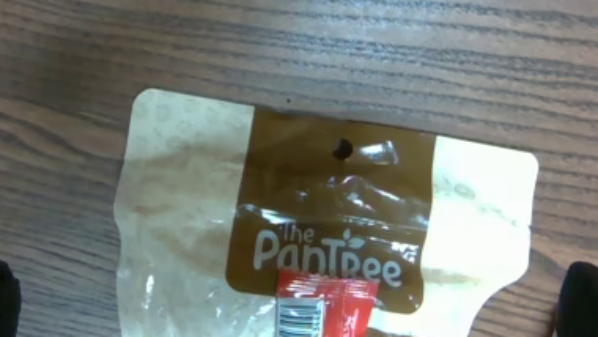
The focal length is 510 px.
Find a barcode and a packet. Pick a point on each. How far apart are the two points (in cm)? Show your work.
Barcode: at (299, 311), depth: about 17.2 cm
Packet: at (265, 192), depth: about 18.1 cm
Gap across the image: about 4.0 cm
Depth gap = 18.1 - 17.2 = 0.9 cm
Total distance = sqrt(gap across the image^2 + depth gap^2) = sqrt(4.0^2 + 0.9^2) = 4.1 cm
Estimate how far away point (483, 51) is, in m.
0.191
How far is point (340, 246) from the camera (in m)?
0.180
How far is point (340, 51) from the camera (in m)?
0.188
